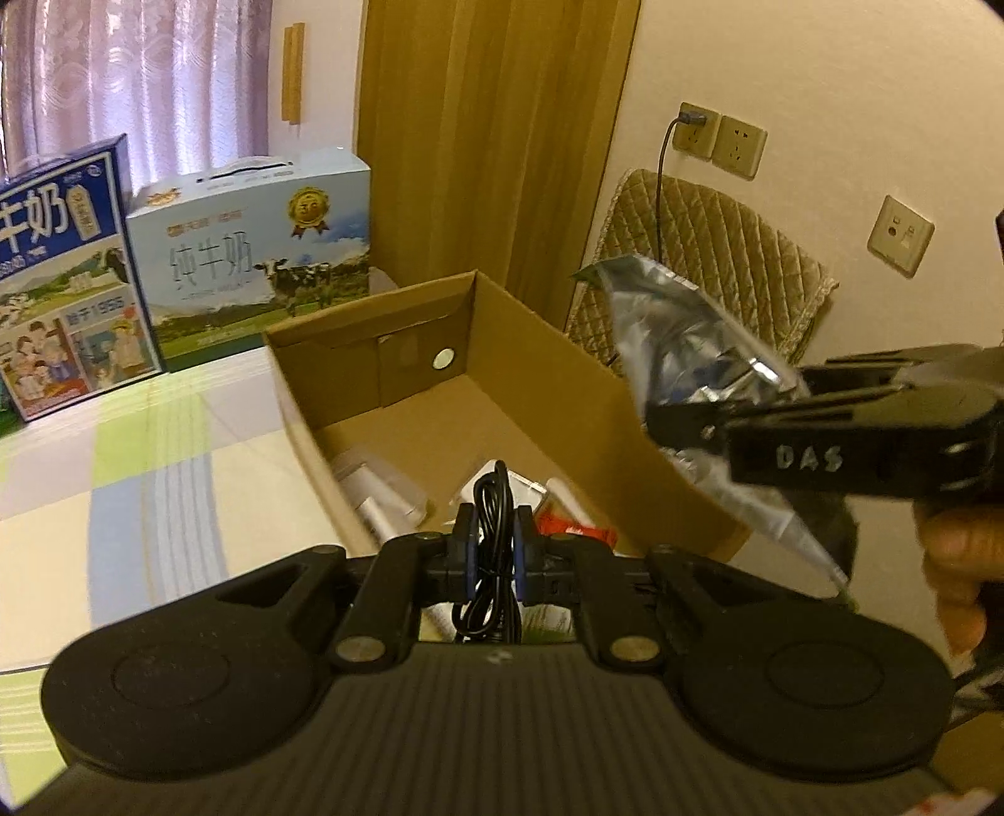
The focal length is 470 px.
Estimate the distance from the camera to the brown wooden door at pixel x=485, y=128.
~645 mm
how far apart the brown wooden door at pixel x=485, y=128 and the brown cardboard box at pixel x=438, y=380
~429 mm
